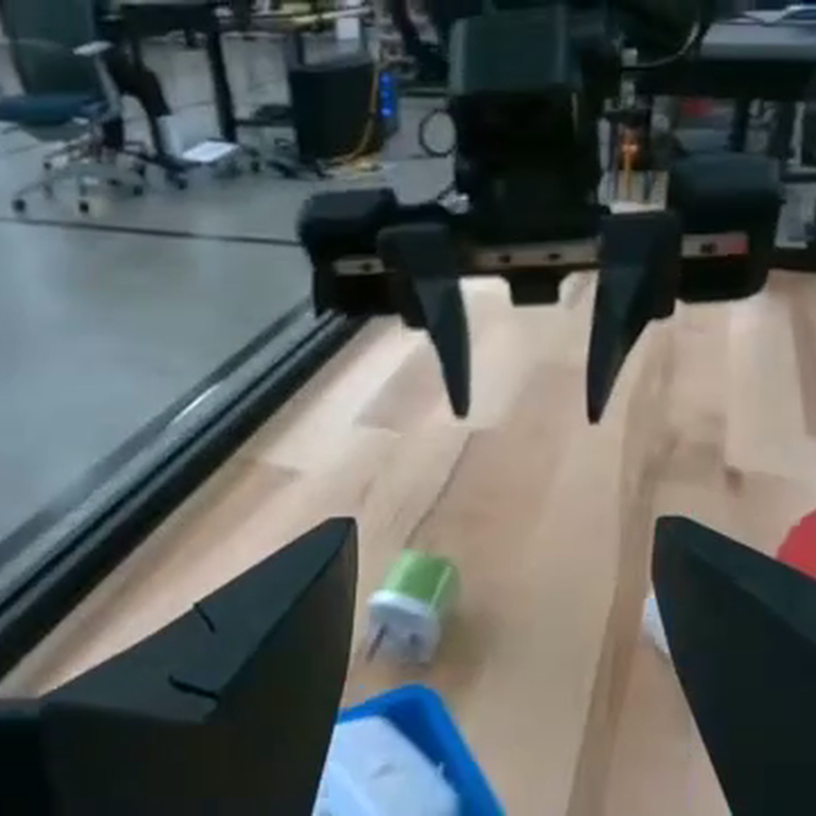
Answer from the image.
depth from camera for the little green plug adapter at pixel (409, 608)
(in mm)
280 millimetres.
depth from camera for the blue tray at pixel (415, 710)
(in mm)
205 millimetres.
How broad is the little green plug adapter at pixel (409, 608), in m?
0.03 metres.
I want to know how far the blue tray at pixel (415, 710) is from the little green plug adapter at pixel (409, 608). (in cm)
8 centimetres.
